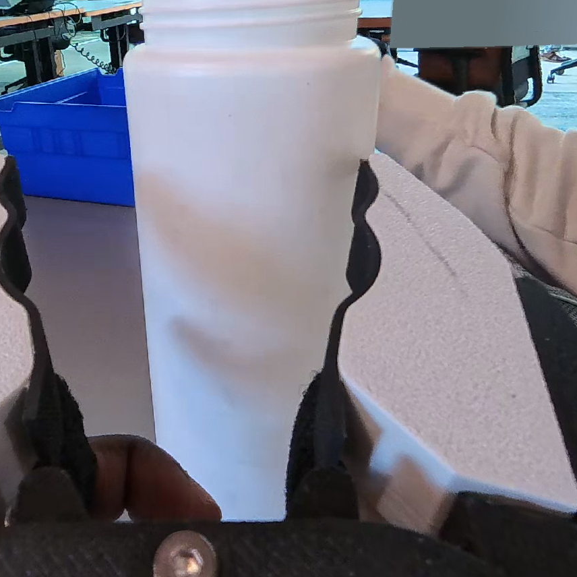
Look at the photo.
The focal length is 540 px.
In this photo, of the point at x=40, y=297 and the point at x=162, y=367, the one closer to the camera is the point at x=162, y=367.
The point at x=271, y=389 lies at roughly 16.9 centimeters from the camera.
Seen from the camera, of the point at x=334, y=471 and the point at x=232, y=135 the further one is the point at x=232, y=135.
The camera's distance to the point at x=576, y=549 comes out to 6.6 centimeters.
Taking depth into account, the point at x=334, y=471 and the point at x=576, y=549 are 2.4 centimeters apart.
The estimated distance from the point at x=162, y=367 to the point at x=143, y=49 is 9.7 centimeters.
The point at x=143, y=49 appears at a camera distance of 12.7 centimeters.
